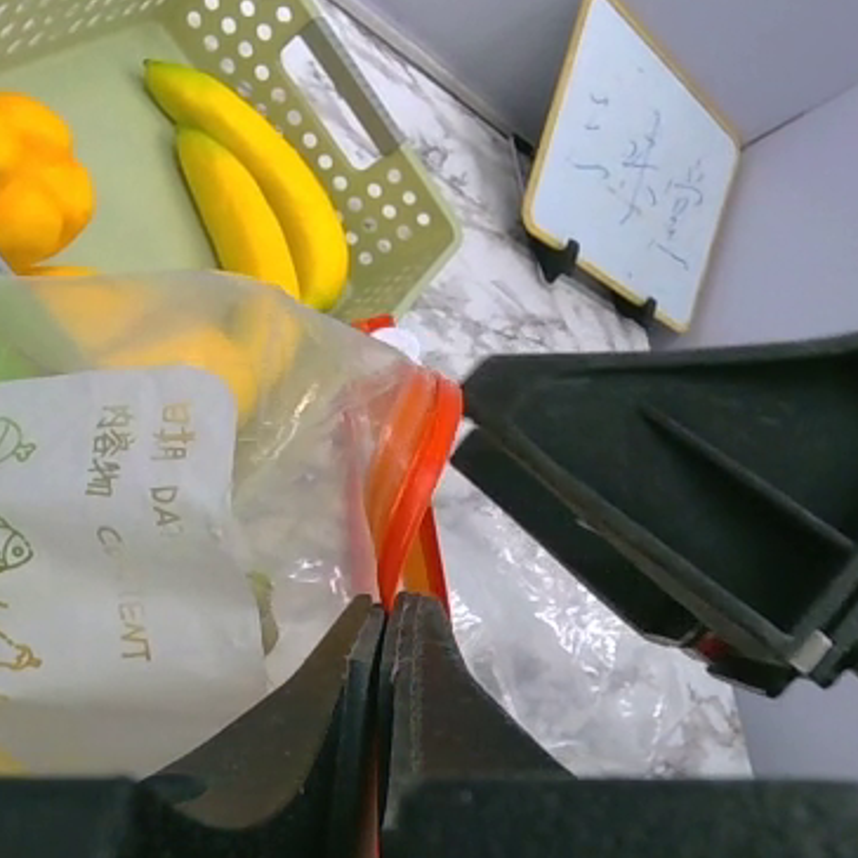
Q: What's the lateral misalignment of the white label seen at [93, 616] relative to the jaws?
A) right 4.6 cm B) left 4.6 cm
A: B
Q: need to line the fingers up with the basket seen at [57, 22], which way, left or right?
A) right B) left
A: B
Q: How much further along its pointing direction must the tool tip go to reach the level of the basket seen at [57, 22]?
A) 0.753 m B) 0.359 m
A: B
